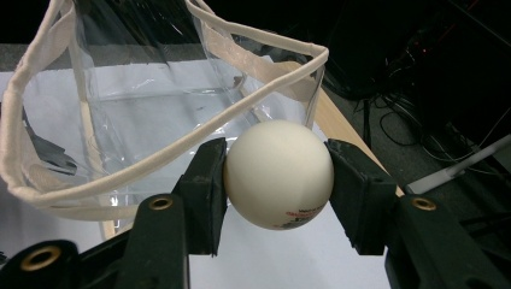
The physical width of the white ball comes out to 1.4 in.
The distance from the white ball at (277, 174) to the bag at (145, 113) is 13.5 in.
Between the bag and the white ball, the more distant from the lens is the bag.
